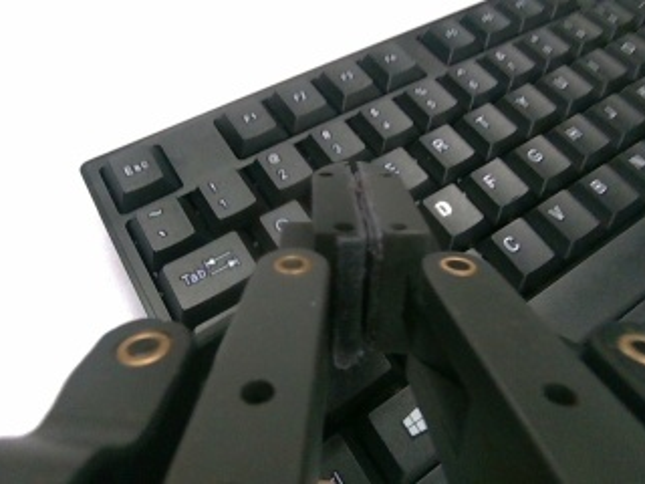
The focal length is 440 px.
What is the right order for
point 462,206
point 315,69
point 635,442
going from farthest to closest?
point 315,69
point 462,206
point 635,442

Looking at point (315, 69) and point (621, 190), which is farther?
point (315, 69)

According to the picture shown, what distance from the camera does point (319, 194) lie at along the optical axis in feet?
0.308

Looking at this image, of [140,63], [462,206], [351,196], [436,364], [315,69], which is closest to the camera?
[436,364]

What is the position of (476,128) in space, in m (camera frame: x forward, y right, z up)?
(0.140, 0.049, 0.037)

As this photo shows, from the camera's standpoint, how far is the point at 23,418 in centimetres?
11.1

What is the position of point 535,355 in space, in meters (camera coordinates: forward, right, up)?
(0.058, 0.028, -0.015)

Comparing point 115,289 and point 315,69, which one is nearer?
point 115,289

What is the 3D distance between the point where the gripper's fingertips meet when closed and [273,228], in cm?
2.1

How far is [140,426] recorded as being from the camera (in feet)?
0.165

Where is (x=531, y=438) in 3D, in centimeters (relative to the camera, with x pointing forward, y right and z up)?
(4.7, 2.3, -2.1)

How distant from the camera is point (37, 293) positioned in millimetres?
128

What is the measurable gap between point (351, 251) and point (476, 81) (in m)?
0.101

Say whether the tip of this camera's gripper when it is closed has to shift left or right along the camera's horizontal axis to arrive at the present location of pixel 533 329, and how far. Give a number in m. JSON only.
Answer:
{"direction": "right", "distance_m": 0.026}

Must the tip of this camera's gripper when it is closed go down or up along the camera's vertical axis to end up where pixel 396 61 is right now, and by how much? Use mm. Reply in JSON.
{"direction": "up", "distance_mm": 59}

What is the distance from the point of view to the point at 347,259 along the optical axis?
3.26 inches

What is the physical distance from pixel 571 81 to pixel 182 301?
0.487 ft

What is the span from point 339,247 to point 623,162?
111 mm

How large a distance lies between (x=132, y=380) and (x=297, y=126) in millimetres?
101

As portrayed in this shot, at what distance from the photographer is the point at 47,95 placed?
16.8cm

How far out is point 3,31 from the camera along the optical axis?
7.35 inches

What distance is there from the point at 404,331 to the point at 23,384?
0.102 m

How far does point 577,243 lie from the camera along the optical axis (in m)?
0.123

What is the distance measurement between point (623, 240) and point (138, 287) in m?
0.136

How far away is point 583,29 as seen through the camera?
0.552 ft

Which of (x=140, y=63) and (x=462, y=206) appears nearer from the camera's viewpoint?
(x=462, y=206)

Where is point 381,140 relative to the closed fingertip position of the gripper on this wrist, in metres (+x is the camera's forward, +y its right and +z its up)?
(0.029, 0.014, 0.027)
